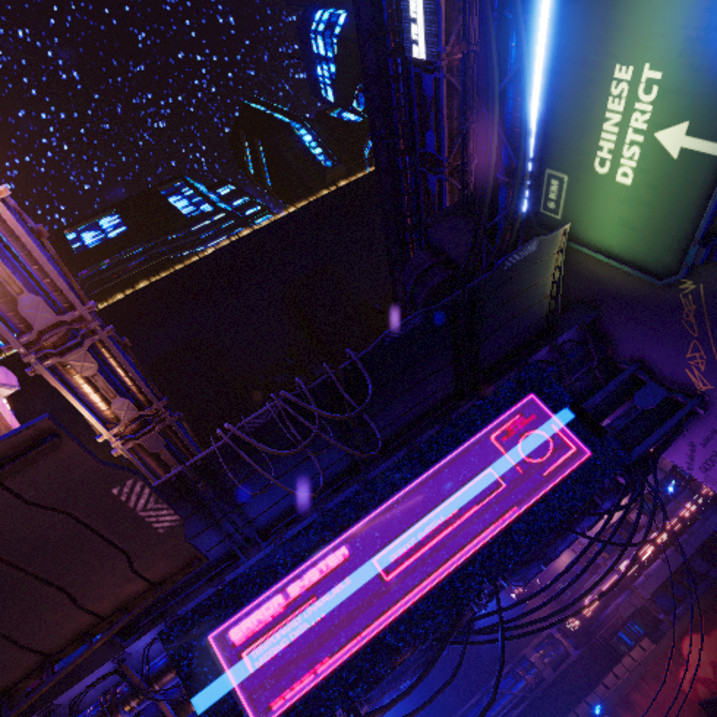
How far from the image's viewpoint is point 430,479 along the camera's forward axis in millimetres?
14025

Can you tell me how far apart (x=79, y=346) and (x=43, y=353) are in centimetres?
140

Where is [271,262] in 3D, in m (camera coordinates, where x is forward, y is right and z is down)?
(76.96, -14.09, -15.18)

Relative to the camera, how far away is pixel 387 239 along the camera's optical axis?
53.2m

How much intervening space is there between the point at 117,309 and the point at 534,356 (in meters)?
72.1

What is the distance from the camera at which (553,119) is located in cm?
1472

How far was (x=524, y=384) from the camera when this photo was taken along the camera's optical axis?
15.7 metres

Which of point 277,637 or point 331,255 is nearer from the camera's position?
point 277,637

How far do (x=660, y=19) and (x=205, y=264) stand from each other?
7455 centimetres

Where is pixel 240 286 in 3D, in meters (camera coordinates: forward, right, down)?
(74.98, -18.64, -11.17)

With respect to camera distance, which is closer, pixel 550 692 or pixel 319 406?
pixel 319 406

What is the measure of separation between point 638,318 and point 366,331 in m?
64.4

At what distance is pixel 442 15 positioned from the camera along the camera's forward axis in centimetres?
3496

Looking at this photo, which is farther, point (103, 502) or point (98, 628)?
point (98, 628)

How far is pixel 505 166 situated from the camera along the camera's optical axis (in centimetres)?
1841

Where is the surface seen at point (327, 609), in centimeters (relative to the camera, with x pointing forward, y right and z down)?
(1219, -86, 682)

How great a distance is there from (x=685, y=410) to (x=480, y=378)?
22.5ft

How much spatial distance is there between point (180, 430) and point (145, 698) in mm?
10591

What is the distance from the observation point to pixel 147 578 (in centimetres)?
709

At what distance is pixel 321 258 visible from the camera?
80.2 m

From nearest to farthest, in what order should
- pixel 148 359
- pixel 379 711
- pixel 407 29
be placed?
1. pixel 379 711
2. pixel 407 29
3. pixel 148 359

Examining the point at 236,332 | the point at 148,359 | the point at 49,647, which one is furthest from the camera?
the point at 236,332

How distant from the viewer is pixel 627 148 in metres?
13.3
